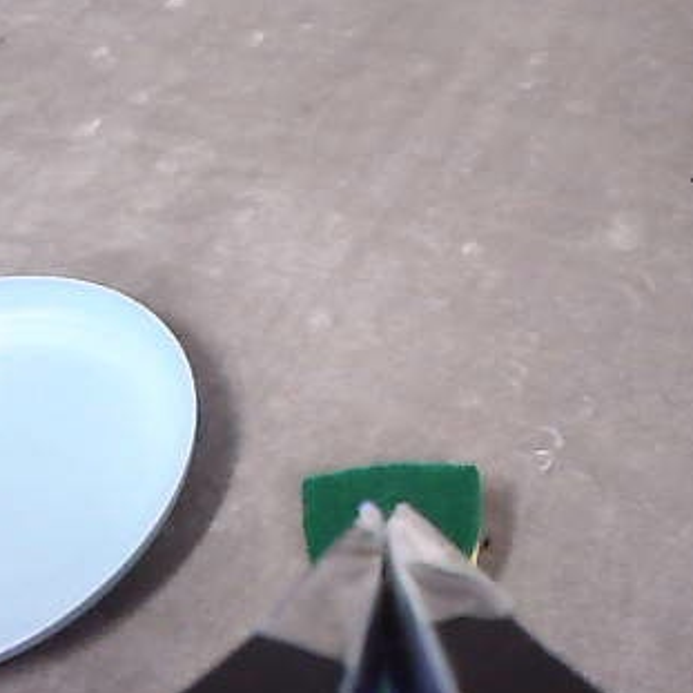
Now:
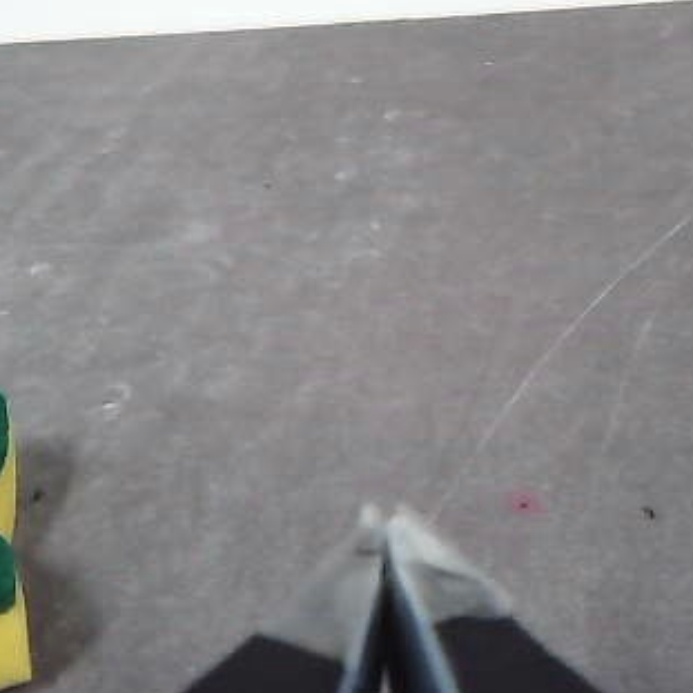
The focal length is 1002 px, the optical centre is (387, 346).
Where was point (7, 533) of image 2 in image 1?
hidden
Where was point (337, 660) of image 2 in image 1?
on the gripper
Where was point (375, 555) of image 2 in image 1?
on the gripper
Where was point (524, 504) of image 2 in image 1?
out of view
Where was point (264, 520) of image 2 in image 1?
[685, 635]
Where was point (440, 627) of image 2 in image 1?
on the gripper
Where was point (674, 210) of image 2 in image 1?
out of view
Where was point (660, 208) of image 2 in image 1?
out of view
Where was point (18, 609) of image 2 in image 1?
out of view
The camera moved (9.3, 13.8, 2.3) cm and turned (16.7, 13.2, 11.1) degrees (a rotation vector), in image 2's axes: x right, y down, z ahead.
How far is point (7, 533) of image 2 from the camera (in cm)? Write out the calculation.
In image 1: hidden, so can't triangulate
Depth by eye ≈ 30.8 cm
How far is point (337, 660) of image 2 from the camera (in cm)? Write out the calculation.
In image 1: it moves with the camera, so can't triangulate
Depth by eye ≈ 9.1 cm
